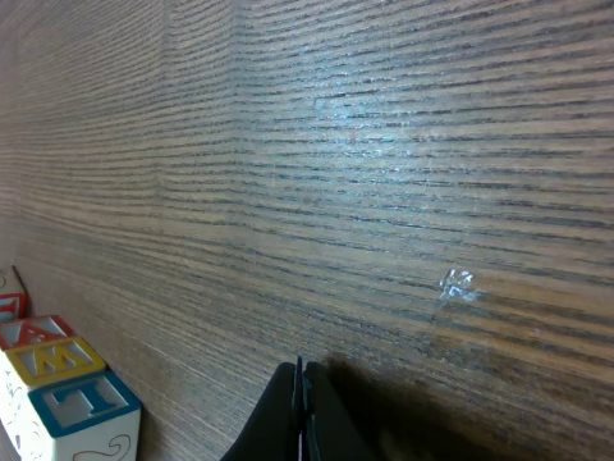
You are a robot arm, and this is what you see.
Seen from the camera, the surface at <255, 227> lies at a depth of 11.2 centimeters.
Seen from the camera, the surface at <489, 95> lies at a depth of 7.3 centimeters.
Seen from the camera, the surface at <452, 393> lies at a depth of 7.8 centimeters.
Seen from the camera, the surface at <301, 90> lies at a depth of 10.0 centimeters.
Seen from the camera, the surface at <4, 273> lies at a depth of 24.2 centimeters.
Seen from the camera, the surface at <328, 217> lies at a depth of 9.6 centimeters.
